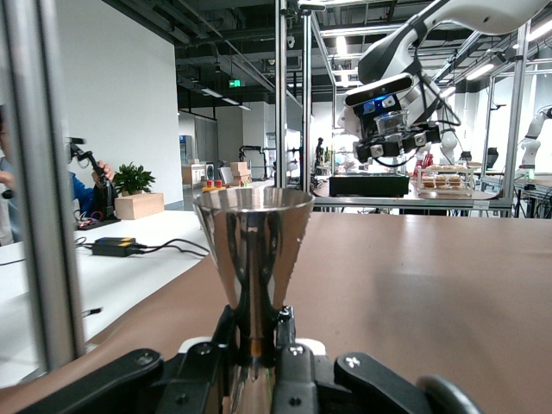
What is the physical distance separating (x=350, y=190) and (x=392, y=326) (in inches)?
64.97

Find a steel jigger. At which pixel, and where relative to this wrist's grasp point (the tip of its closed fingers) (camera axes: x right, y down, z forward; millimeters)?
(253, 250), offset (1, -48, -47)

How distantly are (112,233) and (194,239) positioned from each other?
1.073ft

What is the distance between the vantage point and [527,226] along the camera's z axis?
117.7cm

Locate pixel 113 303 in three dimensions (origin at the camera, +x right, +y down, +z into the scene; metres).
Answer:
(-0.300, 0.168, 0.602)

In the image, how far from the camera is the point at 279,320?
14.9cm

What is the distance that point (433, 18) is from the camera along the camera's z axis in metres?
0.635

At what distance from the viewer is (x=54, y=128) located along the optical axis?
0.361 meters

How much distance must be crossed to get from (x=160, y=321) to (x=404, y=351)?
35.8 cm

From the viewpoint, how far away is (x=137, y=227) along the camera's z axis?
1277 millimetres

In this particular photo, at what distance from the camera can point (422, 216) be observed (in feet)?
4.479

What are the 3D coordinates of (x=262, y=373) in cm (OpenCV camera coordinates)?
(-0.6, 6.6, 13.5)

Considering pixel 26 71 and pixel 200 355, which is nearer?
pixel 200 355

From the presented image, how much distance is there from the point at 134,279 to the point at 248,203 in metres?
0.669

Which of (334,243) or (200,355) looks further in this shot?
(334,243)

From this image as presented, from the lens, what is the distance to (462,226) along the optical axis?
1.190 metres

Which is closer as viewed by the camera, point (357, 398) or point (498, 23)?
point (357, 398)

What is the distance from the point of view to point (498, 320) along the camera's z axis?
0.513 meters
